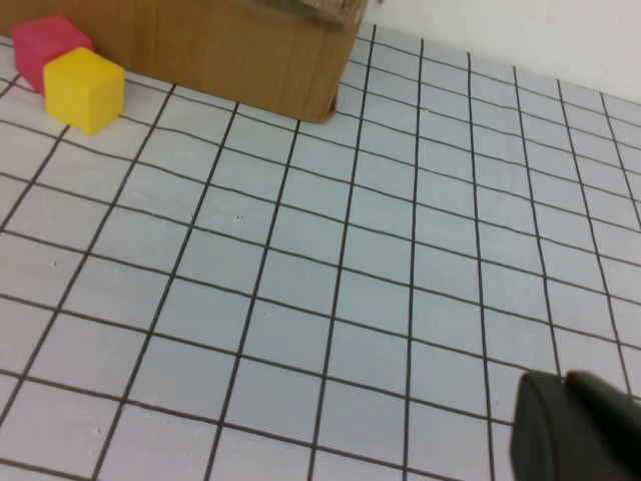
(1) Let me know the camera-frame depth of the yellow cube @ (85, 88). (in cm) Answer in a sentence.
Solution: The yellow cube @ (85, 88) sits 36.5 centimetres from the camera.
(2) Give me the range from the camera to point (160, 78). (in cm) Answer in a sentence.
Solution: Point (160, 78) sits 43.8 centimetres from the camera.
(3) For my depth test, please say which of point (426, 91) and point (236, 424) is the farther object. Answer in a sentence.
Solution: Of point (426, 91) and point (236, 424), the more remote from the camera is point (426, 91).
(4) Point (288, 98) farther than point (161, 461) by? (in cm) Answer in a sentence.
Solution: The depth of point (288, 98) exceeds that of point (161, 461) by 16.1 centimetres.
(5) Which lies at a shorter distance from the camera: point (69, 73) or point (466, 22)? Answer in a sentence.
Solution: Of the two, point (69, 73) and point (466, 22), the one nearest the camera is point (69, 73).
